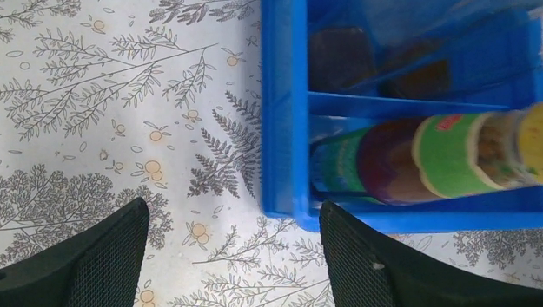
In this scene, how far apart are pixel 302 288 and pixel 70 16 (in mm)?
280

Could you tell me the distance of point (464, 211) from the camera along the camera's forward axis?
0.258 m

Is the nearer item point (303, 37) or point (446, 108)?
point (303, 37)

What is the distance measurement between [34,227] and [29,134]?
2.62 inches

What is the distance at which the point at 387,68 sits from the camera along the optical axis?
26.7 cm

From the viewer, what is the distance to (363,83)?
0.278m

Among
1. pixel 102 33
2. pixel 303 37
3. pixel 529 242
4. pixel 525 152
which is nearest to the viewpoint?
pixel 525 152

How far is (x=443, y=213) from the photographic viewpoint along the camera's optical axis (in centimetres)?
24.8

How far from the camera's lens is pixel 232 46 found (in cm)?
30.9

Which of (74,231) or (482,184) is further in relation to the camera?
(74,231)

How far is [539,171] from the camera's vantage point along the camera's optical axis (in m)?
0.137

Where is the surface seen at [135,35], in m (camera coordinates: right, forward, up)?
(-0.107, 0.286, 0.093)

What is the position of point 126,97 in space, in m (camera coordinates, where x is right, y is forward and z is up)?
(-0.112, 0.278, 0.043)

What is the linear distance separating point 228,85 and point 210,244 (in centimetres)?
12.8

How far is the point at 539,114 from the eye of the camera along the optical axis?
13.8 centimetres

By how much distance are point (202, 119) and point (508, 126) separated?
206 millimetres

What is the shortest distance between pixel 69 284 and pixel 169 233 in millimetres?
208

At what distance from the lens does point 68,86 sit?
266 millimetres

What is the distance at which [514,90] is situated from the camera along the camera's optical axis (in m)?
0.269

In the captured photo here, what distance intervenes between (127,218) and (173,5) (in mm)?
232

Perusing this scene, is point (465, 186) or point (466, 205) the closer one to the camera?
point (465, 186)

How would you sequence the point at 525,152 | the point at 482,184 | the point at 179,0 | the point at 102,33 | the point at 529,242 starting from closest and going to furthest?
the point at 525,152 < the point at 482,184 < the point at 102,33 < the point at 179,0 < the point at 529,242

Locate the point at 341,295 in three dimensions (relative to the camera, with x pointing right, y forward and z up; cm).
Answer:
(2.2, 12.1, -4.5)
